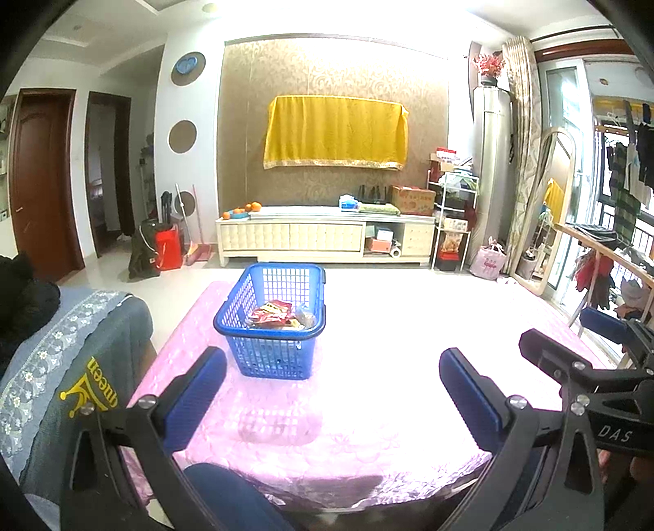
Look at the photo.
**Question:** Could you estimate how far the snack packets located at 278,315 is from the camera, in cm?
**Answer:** 45 centimeters

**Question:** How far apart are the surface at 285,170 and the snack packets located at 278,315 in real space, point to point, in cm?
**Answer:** 175 centimeters

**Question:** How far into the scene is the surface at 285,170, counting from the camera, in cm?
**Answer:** 191 centimeters

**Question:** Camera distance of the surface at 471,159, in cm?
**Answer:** 180 centimeters

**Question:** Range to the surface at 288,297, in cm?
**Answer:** 59 centimeters

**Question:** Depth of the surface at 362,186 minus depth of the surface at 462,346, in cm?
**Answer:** 149 centimeters

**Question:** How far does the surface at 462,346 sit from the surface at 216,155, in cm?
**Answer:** 214 centimeters

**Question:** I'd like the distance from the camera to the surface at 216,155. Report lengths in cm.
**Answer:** 178 centimeters

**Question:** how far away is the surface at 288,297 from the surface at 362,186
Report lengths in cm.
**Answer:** 164 centimeters

